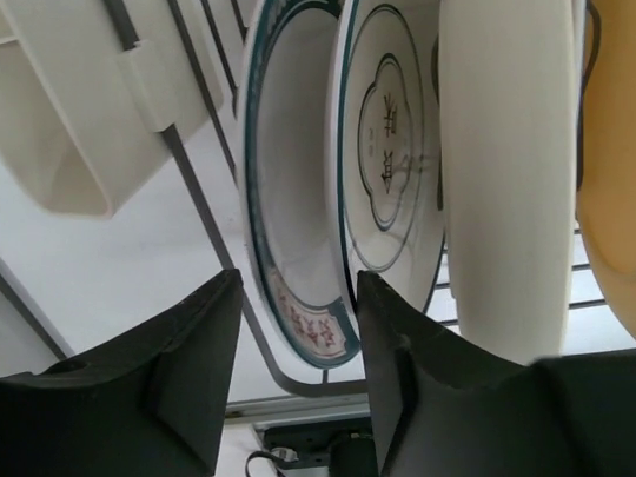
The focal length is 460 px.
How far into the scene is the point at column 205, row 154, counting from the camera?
Roughly 307 mm.

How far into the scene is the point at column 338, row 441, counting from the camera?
Roughly 475 mm.

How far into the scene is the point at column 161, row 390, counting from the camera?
Roughly 74 mm.

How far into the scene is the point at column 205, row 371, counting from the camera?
Roughly 101 mm.

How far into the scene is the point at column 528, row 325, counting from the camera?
Roughly 121 mm.

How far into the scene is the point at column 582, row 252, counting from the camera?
Roughly 347 mm.

